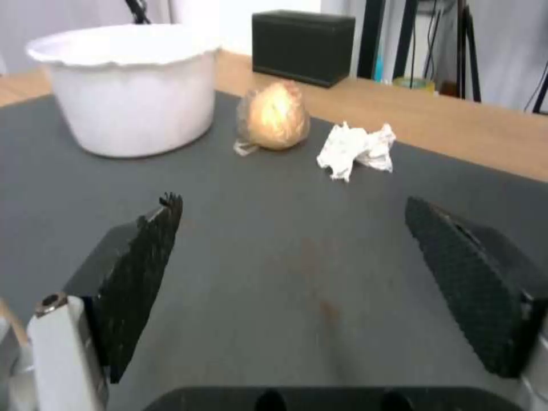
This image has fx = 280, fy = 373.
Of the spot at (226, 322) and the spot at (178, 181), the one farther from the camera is the spot at (178, 181).
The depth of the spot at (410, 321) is 8 inches.
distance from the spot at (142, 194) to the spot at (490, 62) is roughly 106 inches
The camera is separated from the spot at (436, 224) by 4 inches.
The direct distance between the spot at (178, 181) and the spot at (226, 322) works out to 6 inches.
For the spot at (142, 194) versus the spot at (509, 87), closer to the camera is the spot at (142, 194).
